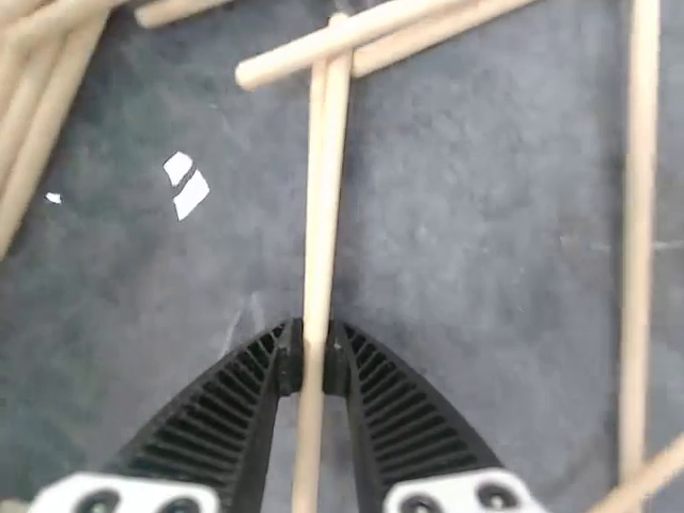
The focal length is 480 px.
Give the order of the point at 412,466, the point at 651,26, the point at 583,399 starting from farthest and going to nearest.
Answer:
the point at 583,399 → the point at 651,26 → the point at 412,466

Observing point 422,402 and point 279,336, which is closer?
point 422,402

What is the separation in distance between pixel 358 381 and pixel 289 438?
4.2 cm

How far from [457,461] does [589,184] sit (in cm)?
7.8

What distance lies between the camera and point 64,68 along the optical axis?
0.365ft

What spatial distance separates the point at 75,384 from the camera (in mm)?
133

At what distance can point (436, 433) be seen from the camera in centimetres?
9.0

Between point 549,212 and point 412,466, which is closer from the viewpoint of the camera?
point 412,466

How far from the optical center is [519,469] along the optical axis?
0.137 meters

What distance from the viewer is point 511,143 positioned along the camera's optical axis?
4.74 inches

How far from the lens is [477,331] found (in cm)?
12.9

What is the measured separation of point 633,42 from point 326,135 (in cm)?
7.4

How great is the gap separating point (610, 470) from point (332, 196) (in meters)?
0.110

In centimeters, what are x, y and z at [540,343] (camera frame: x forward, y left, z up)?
(13.0, -5.0, -2.3)

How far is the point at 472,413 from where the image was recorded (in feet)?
0.438

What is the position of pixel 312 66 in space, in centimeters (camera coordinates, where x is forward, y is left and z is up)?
(11.4, 0.9, 4.5)

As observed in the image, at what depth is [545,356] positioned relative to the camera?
131mm

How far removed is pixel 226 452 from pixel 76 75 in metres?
0.092

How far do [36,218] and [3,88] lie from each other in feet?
0.105

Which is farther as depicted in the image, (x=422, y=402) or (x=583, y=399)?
(x=583, y=399)

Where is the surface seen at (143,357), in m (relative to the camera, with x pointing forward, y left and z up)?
(0.131, 0.057, -0.027)

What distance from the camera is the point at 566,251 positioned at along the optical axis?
0.125 m

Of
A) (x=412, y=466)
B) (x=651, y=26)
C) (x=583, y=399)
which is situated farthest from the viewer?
(x=583, y=399)
